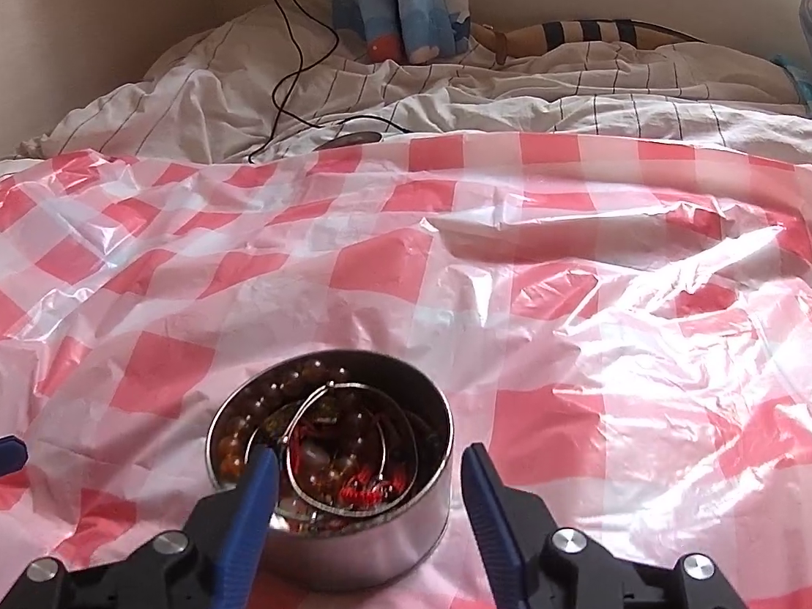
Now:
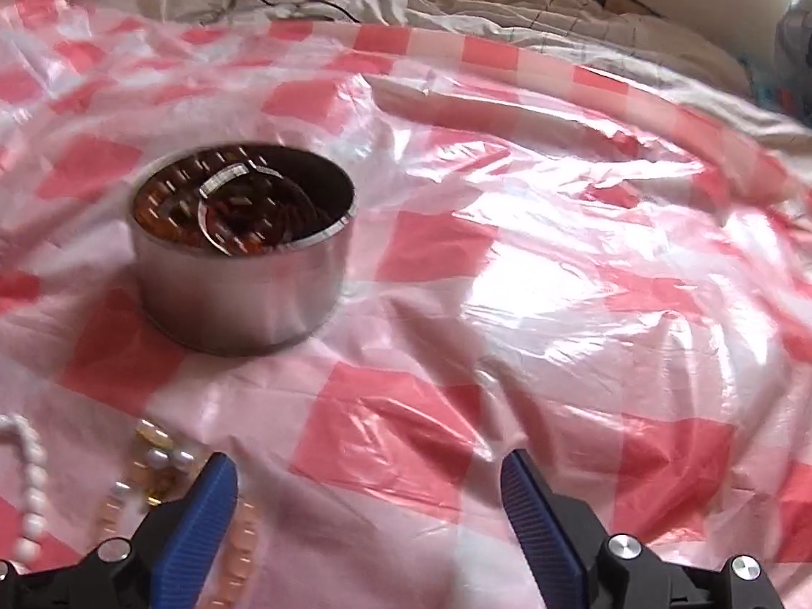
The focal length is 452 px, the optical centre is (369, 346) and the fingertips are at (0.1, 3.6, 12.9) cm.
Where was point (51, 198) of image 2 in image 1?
[129, 412]
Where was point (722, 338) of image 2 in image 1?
out of view
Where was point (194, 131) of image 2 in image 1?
[264, 322]
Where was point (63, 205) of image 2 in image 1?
[142, 422]
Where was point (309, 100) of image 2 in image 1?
[378, 264]
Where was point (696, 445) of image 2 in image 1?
out of view
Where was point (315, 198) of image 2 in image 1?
[406, 405]
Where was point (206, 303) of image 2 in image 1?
[313, 563]
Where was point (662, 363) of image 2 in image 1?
[778, 531]
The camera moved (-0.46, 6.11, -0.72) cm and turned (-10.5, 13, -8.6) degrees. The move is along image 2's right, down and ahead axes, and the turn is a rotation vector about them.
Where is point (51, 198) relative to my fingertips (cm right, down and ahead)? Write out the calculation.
In image 1: (129, 412)
Lens distortion: too large to triangulate
Depth by eye ≈ 21.1 cm
Right of the camera ≈ -19.2 cm
Down from the camera ≈ -8.9 cm
Offset = (right, down, depth) - fingertips = (-19.2, -8.9, 21.1) - (0.1, 3.6, 12.9) = (-19.3, -12.5, 8.2) cm
Between the fingers? no
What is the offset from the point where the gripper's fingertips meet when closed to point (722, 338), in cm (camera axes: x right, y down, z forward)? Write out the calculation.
In image 1: out of view, so can't triangulate
Depth by eye ≈ 16.7 cm
Right of the camera ≈ 16.8 cm
Down from the camera ≈ -0.4 cm
Offset = (right, down, depth) - fingertips = (16.8, -0.4, 16.7) - (0.1, 3.6, 12.9) = (16.7, -4.0, 3.8) cm
Between the fingers? no
